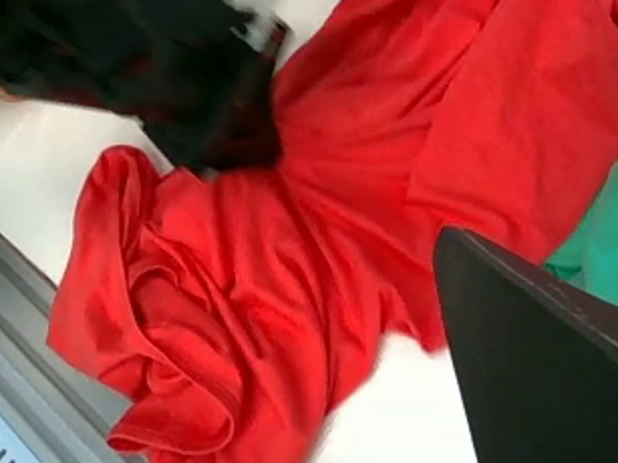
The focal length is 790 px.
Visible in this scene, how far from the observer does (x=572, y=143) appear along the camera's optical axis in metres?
0.467

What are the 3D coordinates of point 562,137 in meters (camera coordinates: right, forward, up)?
(0.145, 0.469, 0.055)

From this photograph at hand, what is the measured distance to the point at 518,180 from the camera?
47.4 cm

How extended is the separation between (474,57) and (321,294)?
0.176 m

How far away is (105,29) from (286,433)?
0.253 metres

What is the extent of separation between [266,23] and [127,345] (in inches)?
8.44

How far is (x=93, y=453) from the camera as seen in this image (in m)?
0.517

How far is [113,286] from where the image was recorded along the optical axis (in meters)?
0.498

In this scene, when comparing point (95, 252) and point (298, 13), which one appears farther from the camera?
point (298, 13)

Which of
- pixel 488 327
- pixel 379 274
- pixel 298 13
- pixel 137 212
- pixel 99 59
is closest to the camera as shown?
pixel 488 327

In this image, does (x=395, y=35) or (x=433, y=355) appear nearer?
(x=433, y=355)

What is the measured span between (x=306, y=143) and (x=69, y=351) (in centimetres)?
20.9

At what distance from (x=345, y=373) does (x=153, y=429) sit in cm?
12.1

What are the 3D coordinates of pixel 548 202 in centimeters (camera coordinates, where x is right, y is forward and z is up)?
(13.5, 46.5, 1.8)

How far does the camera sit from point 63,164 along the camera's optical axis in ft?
2.041

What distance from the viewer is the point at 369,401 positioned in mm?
490

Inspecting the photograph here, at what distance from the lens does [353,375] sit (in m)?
0.475

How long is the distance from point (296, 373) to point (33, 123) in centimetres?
33.7

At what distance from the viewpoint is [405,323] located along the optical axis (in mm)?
481

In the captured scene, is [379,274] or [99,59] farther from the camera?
[379,274]

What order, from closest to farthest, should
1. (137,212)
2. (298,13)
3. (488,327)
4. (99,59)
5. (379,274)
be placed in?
1. (488,327)
2. (99,59)
3. (379,274)
4. (137,212)
5. (298,13)

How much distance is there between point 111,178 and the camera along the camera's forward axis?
52.7 cm

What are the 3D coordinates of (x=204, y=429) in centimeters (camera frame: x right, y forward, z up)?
(-6.2, 47.1, -11.6)
